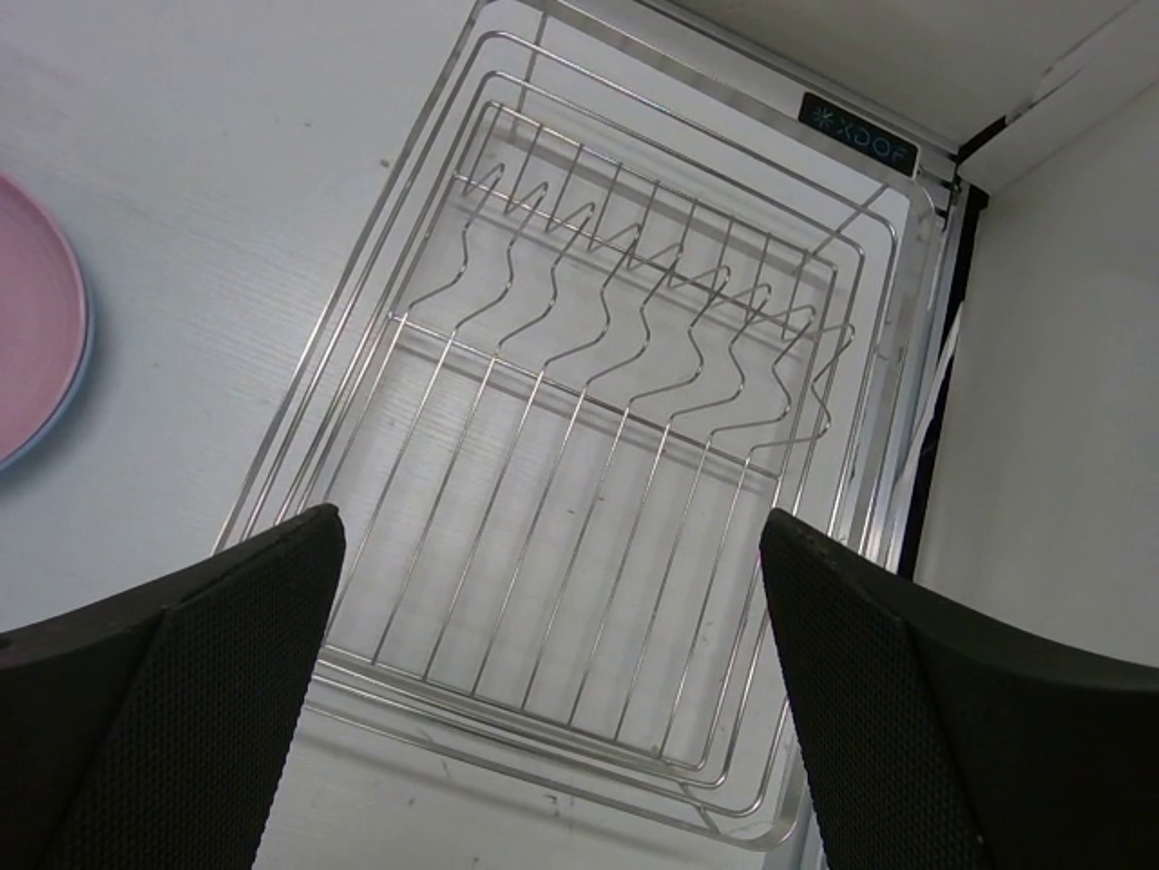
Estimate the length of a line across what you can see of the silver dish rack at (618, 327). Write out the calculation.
Actual span ≈ 51.6 cm
Edge pixels: (483, 765), (706, 77)
Apparent span = sqrt((706 - 483)^2 + (765 - 77)^2) = 723 px
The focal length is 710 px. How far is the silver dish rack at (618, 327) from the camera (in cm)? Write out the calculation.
Distance = focal length * actual span / apparent span = 710 * 51.6 / 723 = 50.7 cm
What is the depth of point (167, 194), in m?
0.439
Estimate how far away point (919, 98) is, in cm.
59.1
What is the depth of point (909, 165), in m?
0.594
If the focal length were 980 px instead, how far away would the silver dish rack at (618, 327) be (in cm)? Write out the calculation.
Distance = focal length * actual span / apparent span = 980 * 51.6 / 723 = 69.9 cm
